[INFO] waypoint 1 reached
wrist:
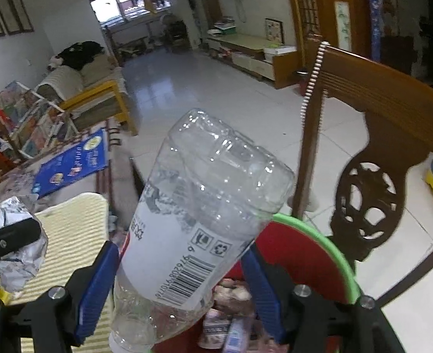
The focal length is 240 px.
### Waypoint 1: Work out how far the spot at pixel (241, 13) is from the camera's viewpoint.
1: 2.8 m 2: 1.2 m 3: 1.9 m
1: 2.8 m

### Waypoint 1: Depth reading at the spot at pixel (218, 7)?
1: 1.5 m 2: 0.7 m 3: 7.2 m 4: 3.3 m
4: 3.3 m

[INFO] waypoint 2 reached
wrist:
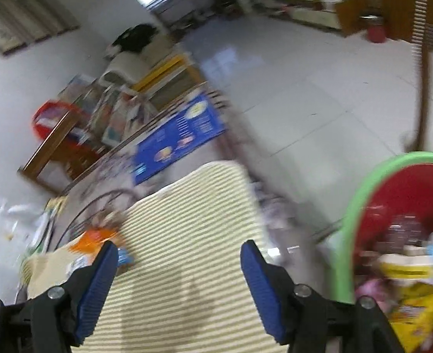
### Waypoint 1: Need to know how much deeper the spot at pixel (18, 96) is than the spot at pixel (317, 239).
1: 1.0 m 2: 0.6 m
1: 1.0 m

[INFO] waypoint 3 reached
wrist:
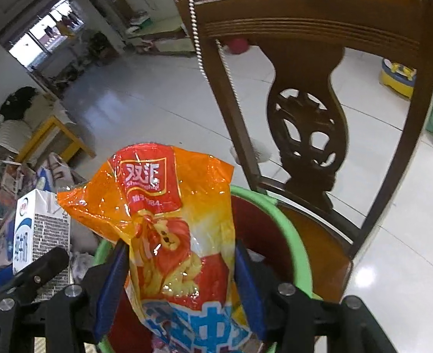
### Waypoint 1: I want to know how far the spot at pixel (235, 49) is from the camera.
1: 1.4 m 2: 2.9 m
2: 2.9 m

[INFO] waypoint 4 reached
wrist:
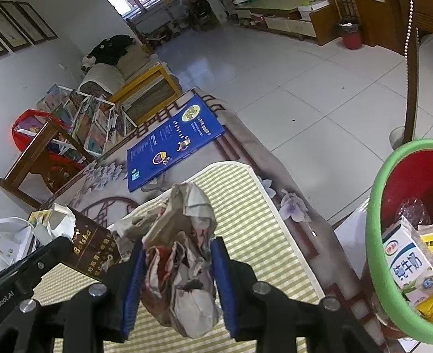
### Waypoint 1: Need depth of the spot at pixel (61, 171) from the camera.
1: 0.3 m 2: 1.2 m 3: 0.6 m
3: 0.6 m

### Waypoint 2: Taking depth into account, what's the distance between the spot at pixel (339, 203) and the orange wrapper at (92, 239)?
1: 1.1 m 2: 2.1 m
1: 1.1 m

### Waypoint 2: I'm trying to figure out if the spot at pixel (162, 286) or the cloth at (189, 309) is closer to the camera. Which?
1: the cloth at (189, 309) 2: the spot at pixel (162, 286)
1: the cloth at (189, 309)

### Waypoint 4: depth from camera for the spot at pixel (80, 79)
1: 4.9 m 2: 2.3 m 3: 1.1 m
2: 2.3 m

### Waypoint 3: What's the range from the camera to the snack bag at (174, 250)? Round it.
0.1 m

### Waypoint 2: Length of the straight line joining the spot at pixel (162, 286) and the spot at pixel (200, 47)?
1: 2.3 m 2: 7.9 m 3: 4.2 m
3: 4.2 m

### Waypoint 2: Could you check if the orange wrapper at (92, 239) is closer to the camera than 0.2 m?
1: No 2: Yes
1: No

